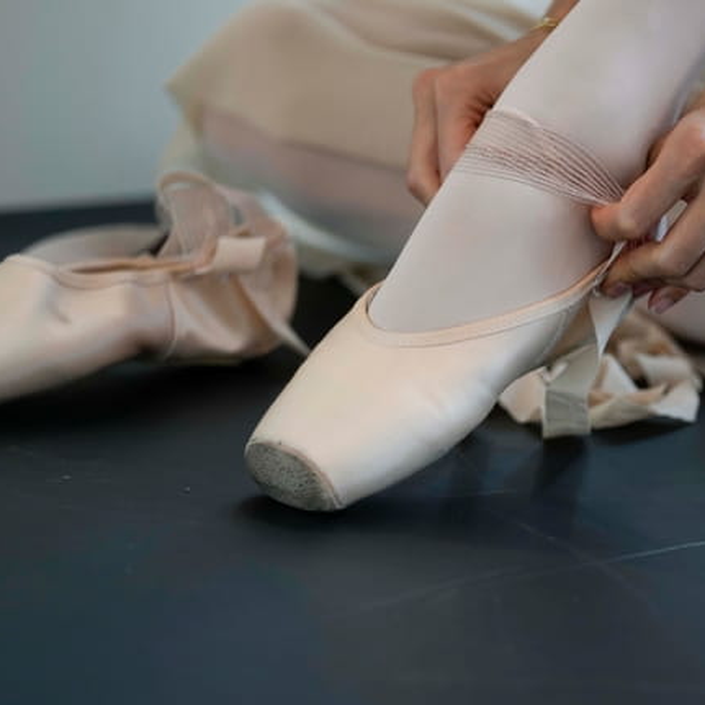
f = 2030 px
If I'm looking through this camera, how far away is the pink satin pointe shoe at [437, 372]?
92.6 centimeters

